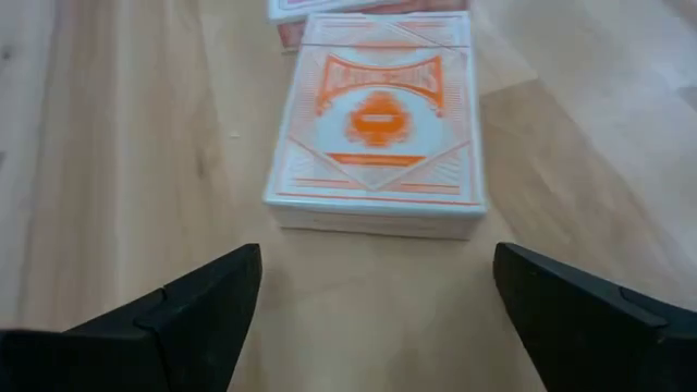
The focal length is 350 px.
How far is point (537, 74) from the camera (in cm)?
14.7
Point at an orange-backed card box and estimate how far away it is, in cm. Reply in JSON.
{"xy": [378, 170], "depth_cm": 11.0}
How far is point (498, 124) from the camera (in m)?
0.14
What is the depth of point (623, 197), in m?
0.12
